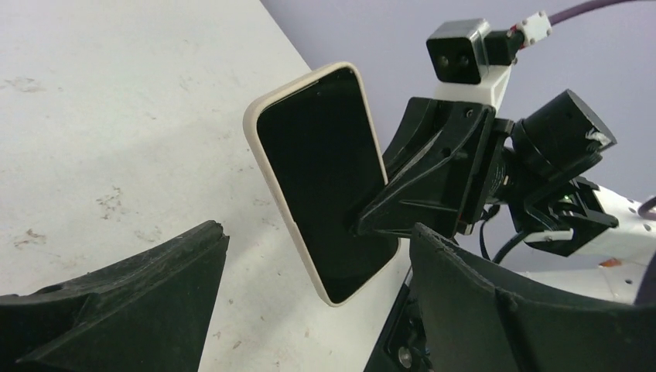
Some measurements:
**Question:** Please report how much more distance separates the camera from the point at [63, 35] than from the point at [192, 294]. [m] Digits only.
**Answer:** 0.266

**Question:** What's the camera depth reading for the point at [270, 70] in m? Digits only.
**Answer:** 0.628

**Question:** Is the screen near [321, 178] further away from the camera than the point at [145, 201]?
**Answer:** No.

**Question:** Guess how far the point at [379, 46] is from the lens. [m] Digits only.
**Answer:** 0.701

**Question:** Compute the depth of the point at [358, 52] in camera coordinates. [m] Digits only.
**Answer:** 0.724

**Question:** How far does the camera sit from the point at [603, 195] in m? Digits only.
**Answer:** 0.327

